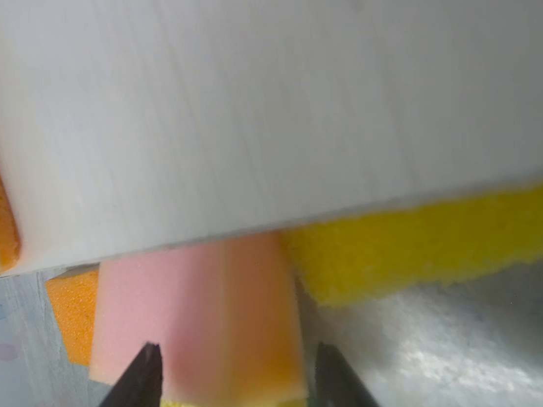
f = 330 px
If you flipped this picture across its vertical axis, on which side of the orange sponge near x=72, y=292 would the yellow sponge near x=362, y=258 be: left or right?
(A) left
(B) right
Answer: A
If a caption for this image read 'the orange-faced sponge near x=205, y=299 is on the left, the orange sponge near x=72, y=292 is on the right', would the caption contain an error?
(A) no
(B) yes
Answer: B
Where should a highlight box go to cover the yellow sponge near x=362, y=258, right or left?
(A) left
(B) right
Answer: B
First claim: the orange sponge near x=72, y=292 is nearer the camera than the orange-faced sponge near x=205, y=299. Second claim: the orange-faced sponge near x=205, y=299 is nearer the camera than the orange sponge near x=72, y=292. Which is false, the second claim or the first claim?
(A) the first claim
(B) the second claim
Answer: A
